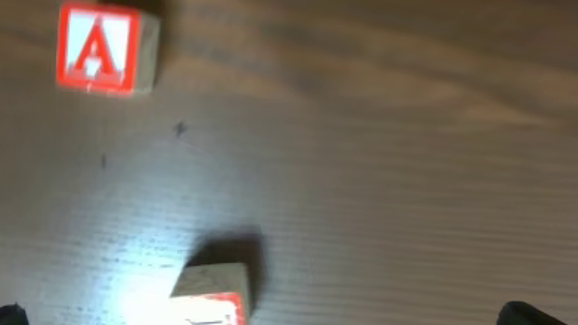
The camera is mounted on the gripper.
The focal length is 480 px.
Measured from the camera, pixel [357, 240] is two hundred nineteen millimetres away.
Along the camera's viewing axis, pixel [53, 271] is two hundred nineteen millimetres out.
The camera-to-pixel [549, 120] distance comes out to two hundred eleven millimetres.
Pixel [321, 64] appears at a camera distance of two hundred three millimetres.
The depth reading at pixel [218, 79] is two hundred three millimetres.
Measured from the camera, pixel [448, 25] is two hundred two millimetres away.
